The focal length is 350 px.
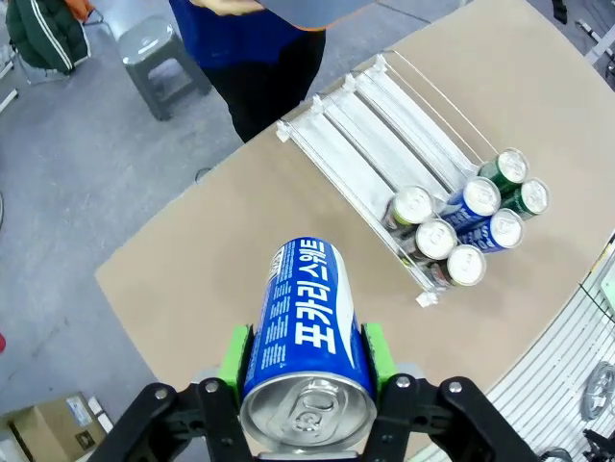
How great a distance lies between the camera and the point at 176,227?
0.559m

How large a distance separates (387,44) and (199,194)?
1.548 metres

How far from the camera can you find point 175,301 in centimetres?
53.8

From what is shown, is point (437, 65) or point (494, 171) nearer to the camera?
point (494, 171)

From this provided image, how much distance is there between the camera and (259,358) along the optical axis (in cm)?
11.5

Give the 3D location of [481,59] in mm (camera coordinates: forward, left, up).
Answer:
(590, -359, 361)

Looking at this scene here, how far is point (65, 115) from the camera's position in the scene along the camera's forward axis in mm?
1627

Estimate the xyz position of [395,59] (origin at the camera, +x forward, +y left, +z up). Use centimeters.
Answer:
(59.5, -16.8, 33.6)

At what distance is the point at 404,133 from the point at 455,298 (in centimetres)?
29.1

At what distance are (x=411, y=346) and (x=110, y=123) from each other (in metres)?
1.825

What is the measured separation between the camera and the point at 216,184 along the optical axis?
0.569m

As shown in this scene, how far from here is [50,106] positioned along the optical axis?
1.650m

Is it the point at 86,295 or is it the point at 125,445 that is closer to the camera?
the point at 125,445

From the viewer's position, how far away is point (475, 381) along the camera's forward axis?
0.495 metres

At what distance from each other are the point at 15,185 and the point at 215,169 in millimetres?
1931

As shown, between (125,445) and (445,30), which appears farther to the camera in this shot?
(445,30)

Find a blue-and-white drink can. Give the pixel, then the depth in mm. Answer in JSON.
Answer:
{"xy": [303, 328], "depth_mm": 122}

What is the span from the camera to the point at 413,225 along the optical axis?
43.0 centimetres
